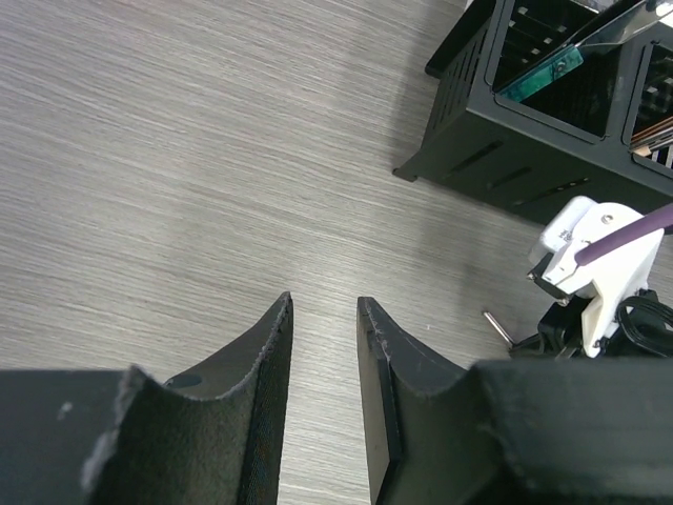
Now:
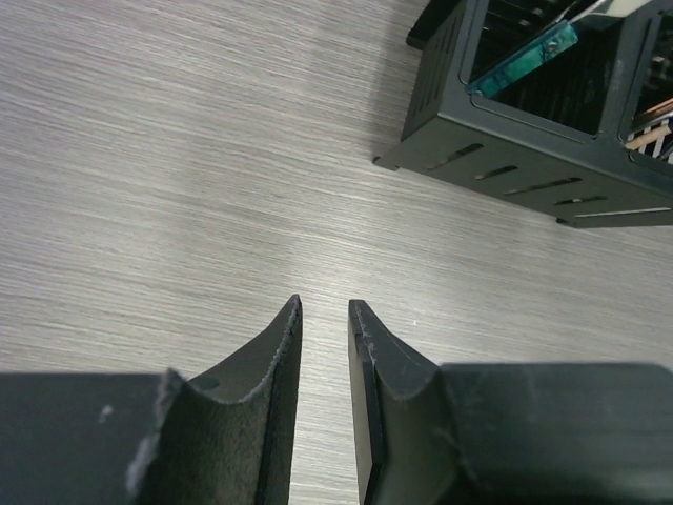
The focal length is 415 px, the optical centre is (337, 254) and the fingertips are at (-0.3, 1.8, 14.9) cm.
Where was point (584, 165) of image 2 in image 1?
[593, 163]
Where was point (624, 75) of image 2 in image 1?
[625, 88]
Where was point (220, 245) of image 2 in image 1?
[245, 240]
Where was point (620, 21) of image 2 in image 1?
[619, 47]
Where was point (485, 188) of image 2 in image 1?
[495, 200]
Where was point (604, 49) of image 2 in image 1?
[605, 71]
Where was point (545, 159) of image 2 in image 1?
[558, 157]
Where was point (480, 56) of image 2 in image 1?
[498, 73]
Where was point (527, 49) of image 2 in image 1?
[539, 69]
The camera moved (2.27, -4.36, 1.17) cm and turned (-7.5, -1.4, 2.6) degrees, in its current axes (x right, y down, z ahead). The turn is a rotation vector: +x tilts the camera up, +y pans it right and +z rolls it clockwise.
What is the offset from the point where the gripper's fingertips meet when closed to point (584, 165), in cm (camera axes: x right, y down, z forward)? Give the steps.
Same point in image 1: (593, 163)
Lens distortion: small
With the camera's turn undone = (593, 163) rotated by (7.5, 1.4, -2.6) degrees = (612, 89)
Shift in y = 89 - 165 = -76 px
Pixels from centre = 89 - 254 = -165 px
Depth = (focal length × move down - pixels from centre × move ahead) / shift = (415 × (-4.36) - (-165) × 1.17) / (-76) = (-1809.4 - (-193.05)) / (-76) = -1616.35 / (-76) = 21.3 cm
Right of the camera = (x - centre x) × depth / focal length = (584 - 337) × 21.3 / 415 = 12.7 cm
Down from the camera = (y - centre y) × depth / focal length = (165 - 254) × 21.3 / 415 = -4.6 cm
From the fingertips = (right, down, depth) - fingertips = (12.7, -4.6, 21.3) - (-0.3, 1.8, 14.9) = (13.0, -6.4, 6.4) cm
Between the fingers? no
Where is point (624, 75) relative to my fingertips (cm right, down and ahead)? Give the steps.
Same point in image 1: (625, 88)
Lens distortion: small
With the camera's turn undone = (625, 88) rotated by (7.5, 1.4, -2.6) degrees = (651, 3)
Shift in y = 3 - 75 = -72 px
Pixels from centre = 3 - 254 = -251 px
Depth = (focal length × move down - pixels from centre × move ahead) / shift = (415 × (-4.36) - (-251) × 1.17) / (-72) = (-1809.4 - (-293.67)) / (-72) = -1515.73 / (-72) = 21.1 cm
Right of the camera ≈ 14.8 cm
Down from the camera ≈ -9.3 cm
From the fingertips = (right, down, depth) - fingertips = (14.8, -9.3, 21.1) - (-0.3, 1.8, 14.9) = (15.1, -11.1, 6.2) cm
Between the fingers? no
